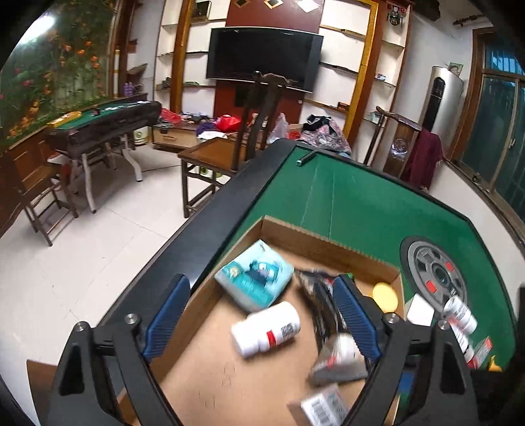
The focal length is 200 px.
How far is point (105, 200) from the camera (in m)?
1.366
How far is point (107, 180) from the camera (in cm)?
159.5
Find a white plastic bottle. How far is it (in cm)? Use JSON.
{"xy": [265, 329], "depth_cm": 14.6}
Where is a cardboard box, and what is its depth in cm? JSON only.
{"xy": [208, 383], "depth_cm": 12.7}
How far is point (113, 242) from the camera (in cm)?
107.7
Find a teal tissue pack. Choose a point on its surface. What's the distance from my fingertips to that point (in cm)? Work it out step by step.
Where the fingertips would meet: pixel (261, 273), depth ≈ 13.1 cm
Teal tissue pack: pixel (258, 275), depth ≈ 19.0 cm
Forward = object depth − fingertip depth = 19.0 − 13.1 = 5.9 cm
Right of the fingertips ≈ -0.3 cm
Down from the fingertips ≈ 1.8 cm
Distance = √(forward² + right² + down²) = √(5.9² + (-0.3)² + 1.8²) = 6.2 cm
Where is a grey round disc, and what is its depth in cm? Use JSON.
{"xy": [430, 266], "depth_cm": 28.0}
